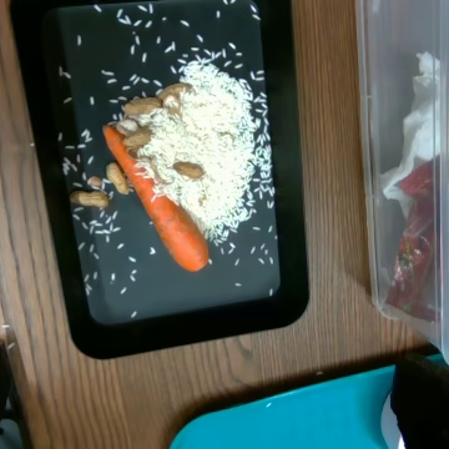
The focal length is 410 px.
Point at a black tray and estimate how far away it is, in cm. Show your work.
Position in the image: (180, 307)
Opposite edges: (42, 180), (300, 160)
Size in the image = √((300 - 42)² + (180 - 160)²) = 259 px
Physical size ≈ 20.5 cm
Distance = focal length × physical size / size in the image = 410 × 20.5 / 259 = 32.5 cm
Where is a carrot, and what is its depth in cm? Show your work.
Position in the image: (182, 238)
Opposite edges: (107, 126), (201, 267)
Size in the image = √((201 - 107)² + (267 - 126)²) = 169 px
Physical size ≈ 12.8 cm
Distance = focal length × physical size / size in the image = 410 × 12.8 / 169 = 31.1 cm
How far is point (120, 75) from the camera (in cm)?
30.1
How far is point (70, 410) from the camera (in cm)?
34.7
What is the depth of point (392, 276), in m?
0.35
